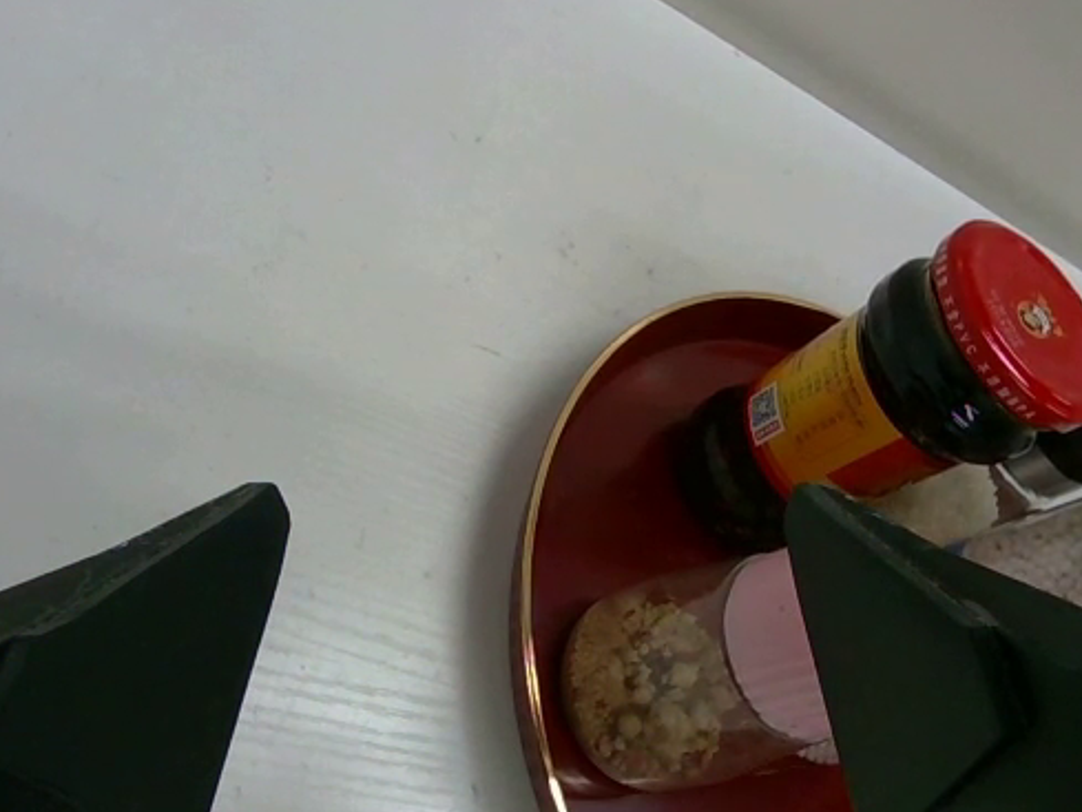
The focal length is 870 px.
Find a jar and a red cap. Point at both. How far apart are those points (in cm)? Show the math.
Jar: at (970, 352), depth ≈ 22.7 cm
Red cap: at (1021, 324), depth ≈ 23.5 cm
Offset in the image plane ≈ 2.0 cm
Depth offset = 23.5 − 22.7 = 0.8 cm
Total distance = √(offset in the image plane² + depth offset²) = √(2.0² + 0.8²) = 2.2 cm
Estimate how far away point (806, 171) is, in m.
0.483
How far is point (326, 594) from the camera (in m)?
0.250
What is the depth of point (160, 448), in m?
0.243
